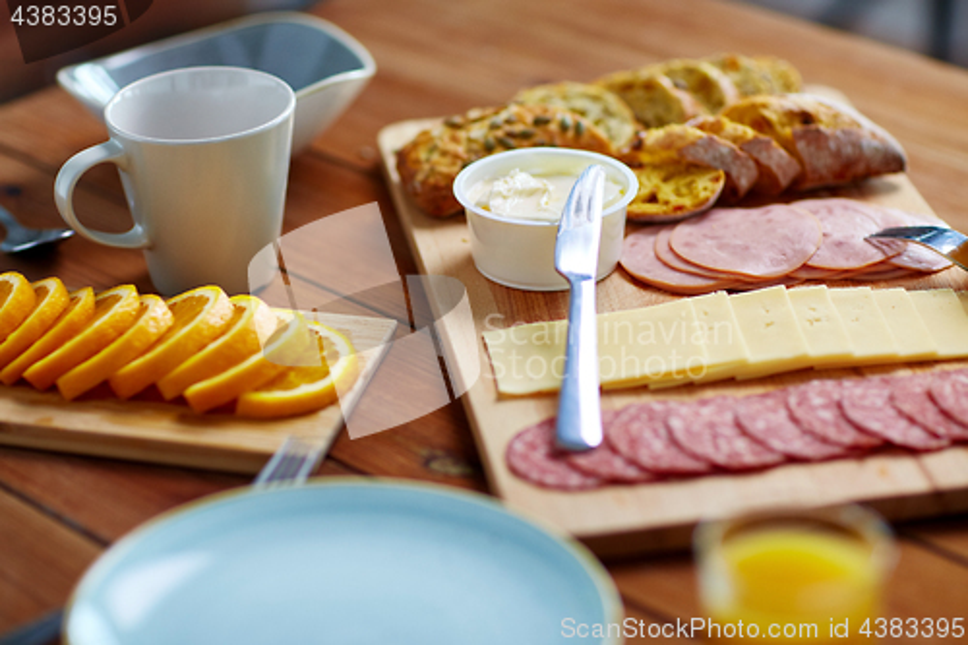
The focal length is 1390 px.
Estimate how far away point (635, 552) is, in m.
0.636
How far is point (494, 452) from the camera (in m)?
0.676
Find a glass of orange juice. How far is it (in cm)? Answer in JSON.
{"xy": [794, 576], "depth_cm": 54.6}
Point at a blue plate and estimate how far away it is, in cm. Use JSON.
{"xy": [339, 574], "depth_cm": 59.1}
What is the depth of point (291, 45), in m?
1.015
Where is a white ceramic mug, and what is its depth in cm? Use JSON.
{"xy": [194, 173], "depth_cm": 75.4}
